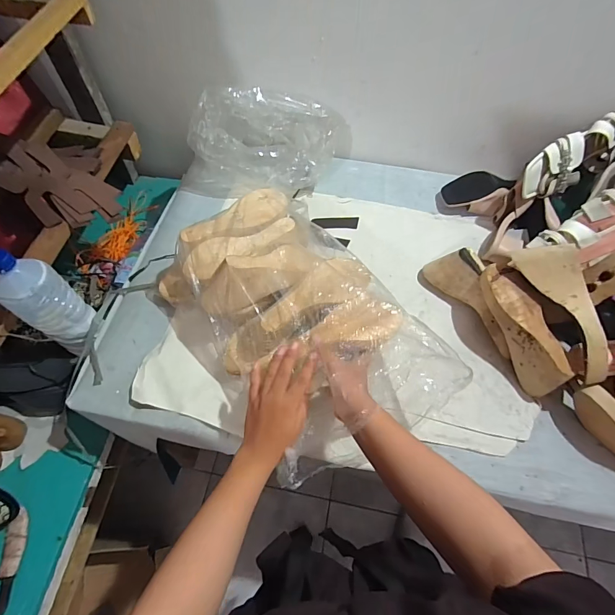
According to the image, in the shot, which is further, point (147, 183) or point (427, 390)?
point (147, 183)

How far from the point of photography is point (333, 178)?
0.88m

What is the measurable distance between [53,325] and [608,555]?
1.62 m

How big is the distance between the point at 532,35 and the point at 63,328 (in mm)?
988

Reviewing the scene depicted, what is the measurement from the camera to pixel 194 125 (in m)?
0.70

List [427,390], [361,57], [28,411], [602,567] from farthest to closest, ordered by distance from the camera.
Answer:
[602,567] > [361,57] > [28,411] > [427,390]

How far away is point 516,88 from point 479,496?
2.487 feet

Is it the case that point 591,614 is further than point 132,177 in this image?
No

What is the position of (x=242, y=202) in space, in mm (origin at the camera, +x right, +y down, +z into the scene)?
(-114, -185, 643)

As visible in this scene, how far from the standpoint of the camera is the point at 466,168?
2.748 ft

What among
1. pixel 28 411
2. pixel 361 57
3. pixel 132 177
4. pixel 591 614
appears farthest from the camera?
pixel 132 177

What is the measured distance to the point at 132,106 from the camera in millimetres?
885

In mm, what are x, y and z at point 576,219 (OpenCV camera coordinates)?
(457, -149, 621)

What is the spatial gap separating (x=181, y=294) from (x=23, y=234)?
508 mm

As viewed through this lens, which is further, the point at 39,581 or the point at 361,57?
the point at 361,57

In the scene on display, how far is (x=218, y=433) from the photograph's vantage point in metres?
0.56

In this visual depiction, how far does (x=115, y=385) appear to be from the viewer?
23.17 inches

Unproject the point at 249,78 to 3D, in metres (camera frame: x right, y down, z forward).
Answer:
(-0.118, -0.465, 0.742)

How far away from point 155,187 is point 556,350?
1.03 m

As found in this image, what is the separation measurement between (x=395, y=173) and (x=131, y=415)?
0.74m

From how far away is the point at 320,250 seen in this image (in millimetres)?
675

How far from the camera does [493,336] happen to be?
624 millimetres

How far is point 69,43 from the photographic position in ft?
2.33
